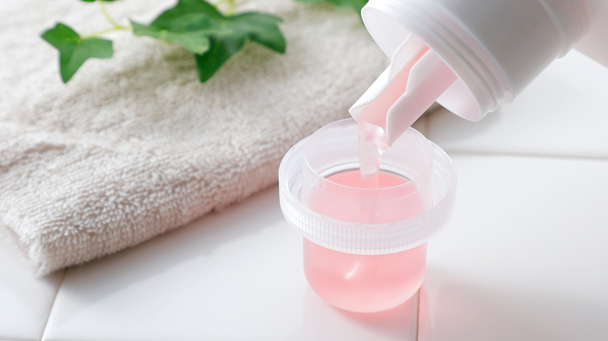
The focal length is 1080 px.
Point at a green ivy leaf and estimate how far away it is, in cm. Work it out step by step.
Pixel: (76, 49)
Edge pixels: (42, 38), (111, 56)
Apparent size = sqrt((111 - 42)^2 + (56 - 38)^2) = 71 px
Real size: about 2.8 cm
Distance from the camera = focal length * real size / apparent size = 1080 * 2.8 / 71 = 42.6 cm
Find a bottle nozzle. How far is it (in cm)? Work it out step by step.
Pixel: (401, 93)
Edge pixels: (365, 137), (434, 53)
Apparent size = sqrt((434 - 365)^2 + (137 - 53)^2) = 109 px
Real size: about 3.3 cm
Distance from the camera = focal length * real size / apparent size = 1080 * 3.3 / 109 = 32.7 cm
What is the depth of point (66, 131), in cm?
41.6
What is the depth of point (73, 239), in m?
0.38
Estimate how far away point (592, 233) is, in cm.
39.0
